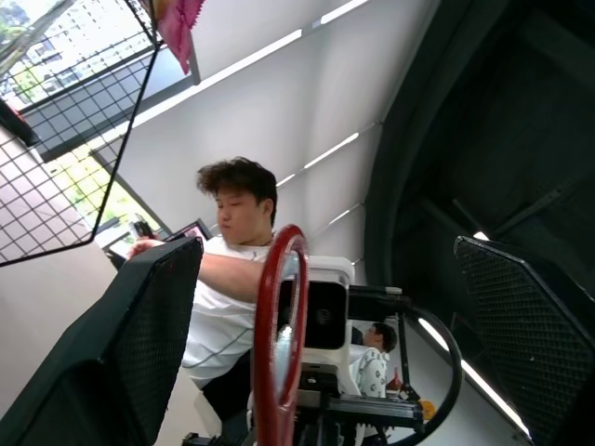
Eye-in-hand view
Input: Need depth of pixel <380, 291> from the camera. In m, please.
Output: 0.202 meters
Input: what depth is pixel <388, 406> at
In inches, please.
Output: 6.8 inches
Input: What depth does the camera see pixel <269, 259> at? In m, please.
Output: 0.085 meters
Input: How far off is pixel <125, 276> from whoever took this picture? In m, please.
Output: 0.072 meters
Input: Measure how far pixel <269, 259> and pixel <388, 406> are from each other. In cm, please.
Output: 12.5 centimeters
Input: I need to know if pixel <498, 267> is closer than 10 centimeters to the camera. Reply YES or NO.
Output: YES
